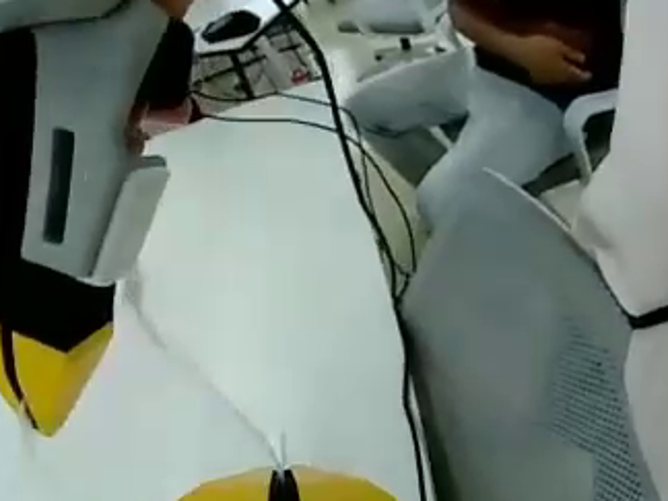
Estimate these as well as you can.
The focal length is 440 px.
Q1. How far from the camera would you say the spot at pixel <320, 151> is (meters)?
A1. 0.600 meters

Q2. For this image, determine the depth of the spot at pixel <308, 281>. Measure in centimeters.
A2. 45.4 centimeters

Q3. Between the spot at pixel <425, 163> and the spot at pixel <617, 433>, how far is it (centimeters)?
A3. 98.5 centimeters

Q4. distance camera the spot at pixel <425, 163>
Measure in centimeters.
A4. 110.7 centimeters

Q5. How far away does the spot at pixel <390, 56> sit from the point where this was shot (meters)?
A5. 1.778 meters

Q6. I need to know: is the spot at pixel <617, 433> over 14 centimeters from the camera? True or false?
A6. true

